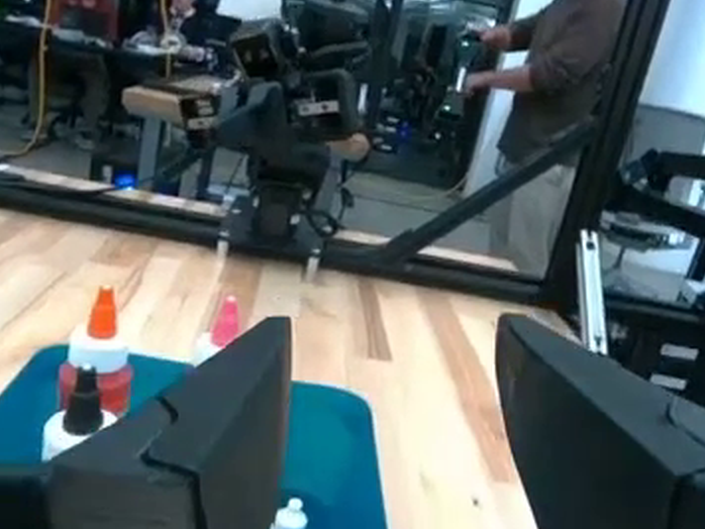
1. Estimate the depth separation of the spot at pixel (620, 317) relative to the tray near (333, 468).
Around 45.2 centimetres
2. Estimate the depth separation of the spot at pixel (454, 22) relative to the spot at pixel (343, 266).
Around 346.1 centimetres
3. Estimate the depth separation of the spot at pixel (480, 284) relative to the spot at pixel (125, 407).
Around 47.3 centimetres
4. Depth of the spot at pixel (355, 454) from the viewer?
Around 35.4 centimetres
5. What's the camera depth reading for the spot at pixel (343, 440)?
Around 37.5 centimetres
